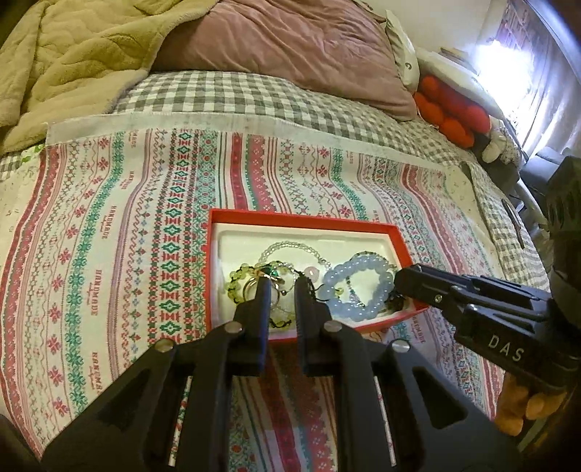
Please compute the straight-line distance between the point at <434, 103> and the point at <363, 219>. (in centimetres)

83.1 centimetres

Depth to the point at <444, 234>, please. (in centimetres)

31.6 centimetres

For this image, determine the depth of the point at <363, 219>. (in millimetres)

271 millimetres

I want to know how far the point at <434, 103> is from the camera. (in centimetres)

65.4 centimetres

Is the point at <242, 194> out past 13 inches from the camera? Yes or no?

no

